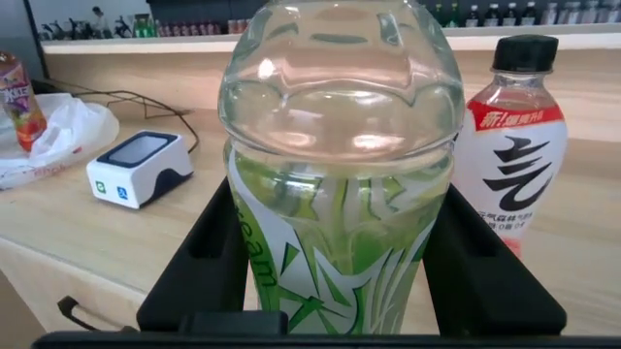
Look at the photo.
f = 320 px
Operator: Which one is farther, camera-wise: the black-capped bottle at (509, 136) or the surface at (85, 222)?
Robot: the surface at (85, 222)
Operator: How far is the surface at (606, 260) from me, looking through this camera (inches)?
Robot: It's roughly 12.0in from the lens.
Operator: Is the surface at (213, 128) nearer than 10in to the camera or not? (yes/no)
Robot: no
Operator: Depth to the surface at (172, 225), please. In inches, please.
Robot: I'd say 16.1in.
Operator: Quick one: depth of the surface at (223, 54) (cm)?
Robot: About 72.1cm.
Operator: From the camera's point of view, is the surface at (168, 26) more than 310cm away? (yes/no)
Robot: no
